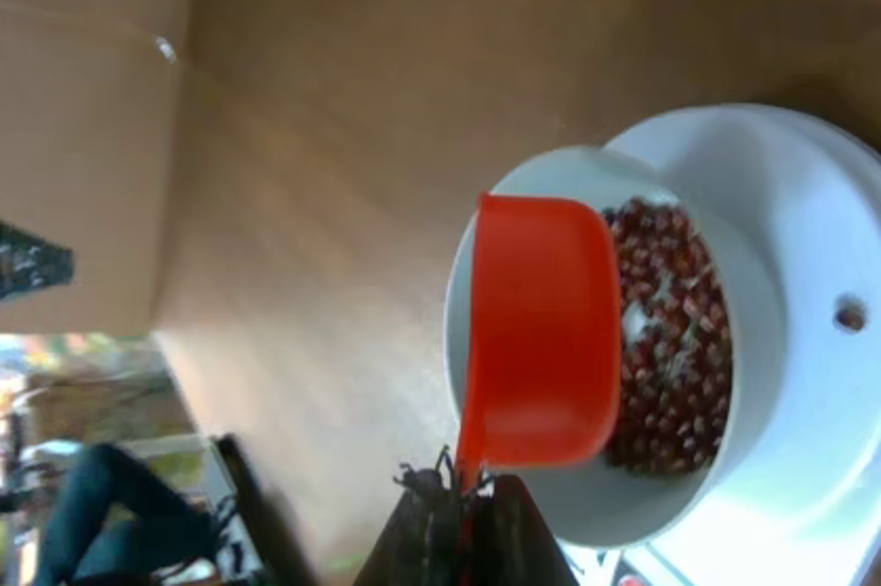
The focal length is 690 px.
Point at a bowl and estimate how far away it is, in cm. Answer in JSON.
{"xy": [608, 509], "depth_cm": 21.3}
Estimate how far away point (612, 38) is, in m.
0.31
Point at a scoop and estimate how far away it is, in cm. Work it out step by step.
Pixel: (543, 358)
Opposite edges: (534, 465), (557, 201)
Size in the image = √((557 - 534)² + (465 - 201)²) = 265 px
Real size ≈ 4.8 cm
Depth = focal length × real size / size in the image = 690 × 4.8 / 265 = 12.5 cm
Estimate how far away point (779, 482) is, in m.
0.20
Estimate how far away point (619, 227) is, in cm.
23.4
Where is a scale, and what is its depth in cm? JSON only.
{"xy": [753, 572], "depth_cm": 22.3}
